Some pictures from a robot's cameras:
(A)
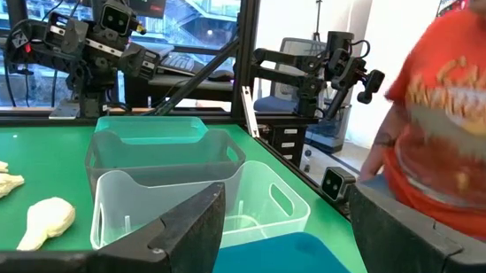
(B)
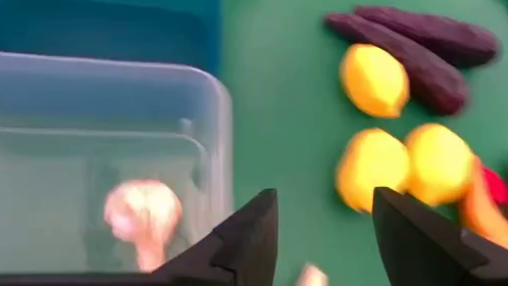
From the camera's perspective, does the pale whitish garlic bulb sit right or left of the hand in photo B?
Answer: left
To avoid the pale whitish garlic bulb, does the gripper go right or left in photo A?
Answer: right
